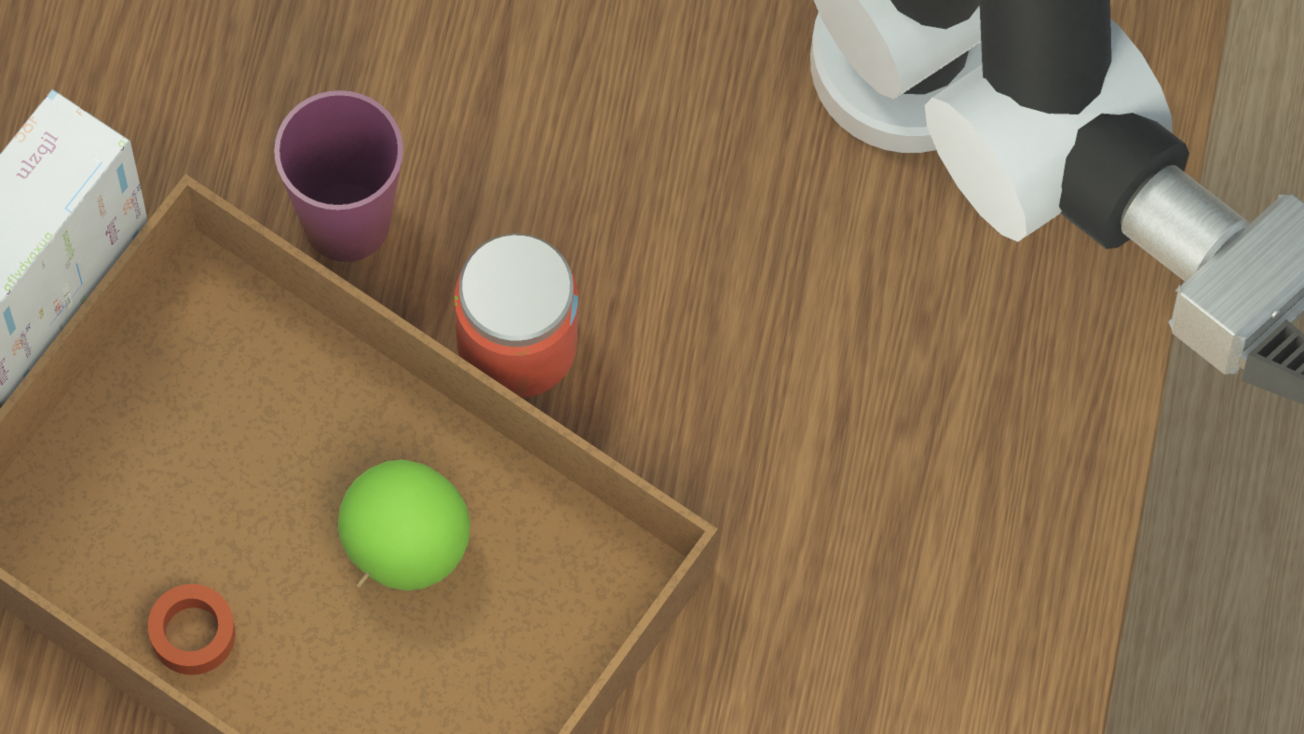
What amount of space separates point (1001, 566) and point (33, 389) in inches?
22.69

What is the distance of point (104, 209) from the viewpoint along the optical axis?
268.8cm

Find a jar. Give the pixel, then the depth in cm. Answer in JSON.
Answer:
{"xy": [517, 313], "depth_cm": 271.9}

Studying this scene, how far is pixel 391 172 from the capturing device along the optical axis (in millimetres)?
2783

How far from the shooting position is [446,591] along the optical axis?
108.88 inches

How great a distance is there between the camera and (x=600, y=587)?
2768mm

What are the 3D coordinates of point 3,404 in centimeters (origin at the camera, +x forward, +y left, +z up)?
(273.4, 37.6, -2.2)

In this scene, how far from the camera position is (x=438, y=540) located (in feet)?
8.881

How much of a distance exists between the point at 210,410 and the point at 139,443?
4.7cm

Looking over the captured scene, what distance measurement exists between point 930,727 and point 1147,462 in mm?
210

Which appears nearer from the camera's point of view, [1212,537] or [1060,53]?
[1060,53]

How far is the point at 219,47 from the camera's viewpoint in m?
2.881

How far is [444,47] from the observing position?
2884mm

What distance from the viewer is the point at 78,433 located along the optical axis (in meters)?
2.793

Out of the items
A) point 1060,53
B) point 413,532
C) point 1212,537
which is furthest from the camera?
point 1212,537

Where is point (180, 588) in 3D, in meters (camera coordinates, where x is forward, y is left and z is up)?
(2.743, 0.274, -0.129)

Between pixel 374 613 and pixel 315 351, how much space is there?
0.548 ft
